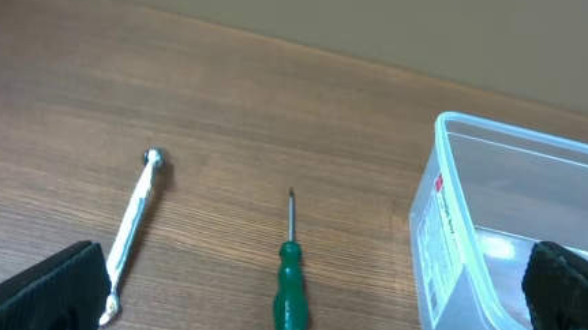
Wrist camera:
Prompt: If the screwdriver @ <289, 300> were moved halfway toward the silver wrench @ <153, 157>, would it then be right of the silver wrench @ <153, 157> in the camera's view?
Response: yes

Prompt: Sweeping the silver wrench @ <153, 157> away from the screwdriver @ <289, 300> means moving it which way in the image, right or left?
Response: left

